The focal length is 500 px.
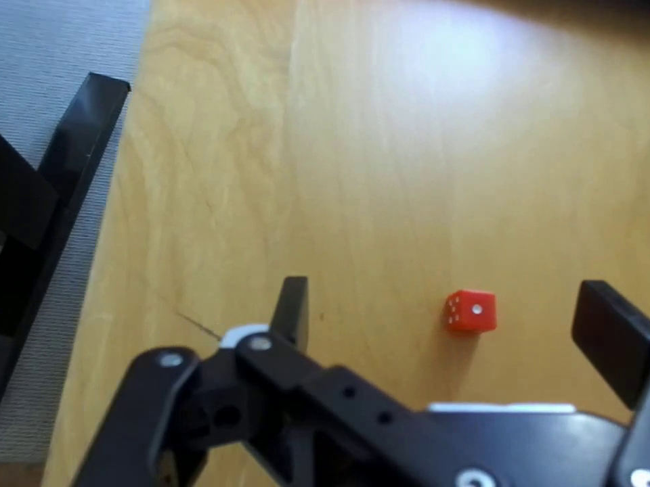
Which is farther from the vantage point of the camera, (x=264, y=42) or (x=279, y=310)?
(x=264, y=42)

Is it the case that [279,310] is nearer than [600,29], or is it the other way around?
[279,310]

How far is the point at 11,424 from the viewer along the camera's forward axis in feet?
2.915

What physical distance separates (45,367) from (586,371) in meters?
0.953

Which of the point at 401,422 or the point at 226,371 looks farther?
the point at 226,371

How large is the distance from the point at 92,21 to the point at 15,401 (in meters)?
0.796

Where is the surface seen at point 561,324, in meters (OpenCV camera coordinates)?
(0.103, 0.035, 0.212)

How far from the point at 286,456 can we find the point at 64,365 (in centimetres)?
95.6

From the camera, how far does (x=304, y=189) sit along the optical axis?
0.708 feet

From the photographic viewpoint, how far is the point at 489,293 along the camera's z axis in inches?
8.36

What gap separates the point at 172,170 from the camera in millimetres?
211

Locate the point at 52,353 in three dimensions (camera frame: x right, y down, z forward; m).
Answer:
(-0.493, 0.200, 0.925)

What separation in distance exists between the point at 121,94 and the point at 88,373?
0.961 m

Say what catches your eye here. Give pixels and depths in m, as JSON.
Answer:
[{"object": "small red die", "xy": [474, 311], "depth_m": 0.192}]

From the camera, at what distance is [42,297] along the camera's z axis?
2.930ft

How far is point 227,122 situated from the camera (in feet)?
0.724

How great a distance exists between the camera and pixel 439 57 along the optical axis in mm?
245

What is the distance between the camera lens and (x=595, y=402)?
204 mm
